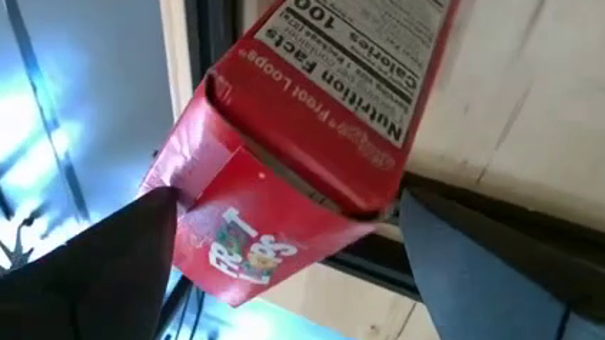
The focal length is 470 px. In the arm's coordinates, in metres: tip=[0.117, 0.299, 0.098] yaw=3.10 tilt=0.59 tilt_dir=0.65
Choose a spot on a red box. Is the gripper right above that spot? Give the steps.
Red box: at (281, 159)
Where the gripper would land: (296, 210)
Error right in the image ≈ 0.001 m
Error up in the image ≈ 0.027 m
Image right, in the arm's axes = (cos(yaw), sin(yaw)) = (cos(3.10), sin(3.10)) = (-0.999, 0.042)
Image up, in the arm's axes = (-sin(yaw), cos(yaw)) = (-0.042, -0.999)
Move = error right × image right + error up × image up = 0.001 × (-0.999, 0.042) + 0.027 × (-0.042, -0.999) = (-0.002, -0.027) m
New position = tip + move = (0.117, 0.299) + (-0.002, -0.027) = (0.115, 0.272) m
Length of the move = √((-0.002)² + (-0.027)²) = 0.027 m
Lined up (within 0.02 m)? 0.027 ≥ 0.02, so no
